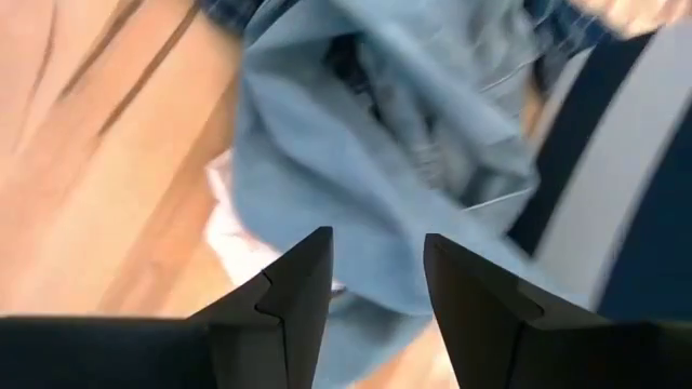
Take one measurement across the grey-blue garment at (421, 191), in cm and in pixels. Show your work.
Real size: about 26.2 cm
Edge pixels: (234, 195), (532, 190)
Apparent size = sqrt((532 - 234)^2 + (195 - 190)^2) = 298 px
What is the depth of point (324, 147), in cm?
24.4
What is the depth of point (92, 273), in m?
0.263
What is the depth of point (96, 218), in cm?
25.9
